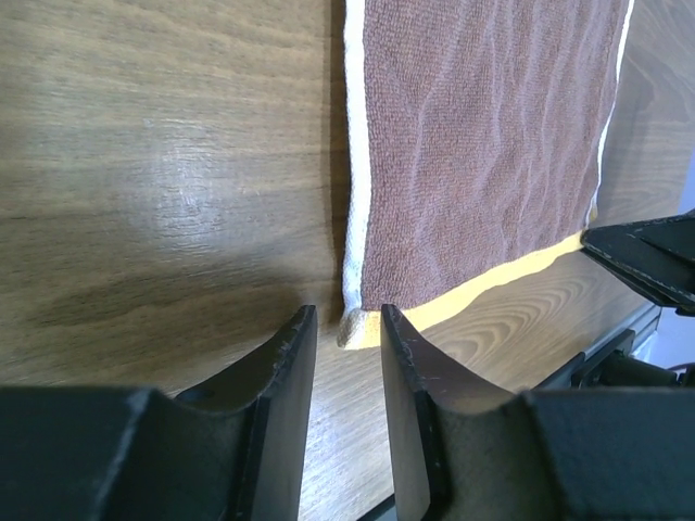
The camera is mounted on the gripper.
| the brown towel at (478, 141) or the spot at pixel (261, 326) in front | spot at pixel (261, 326) |
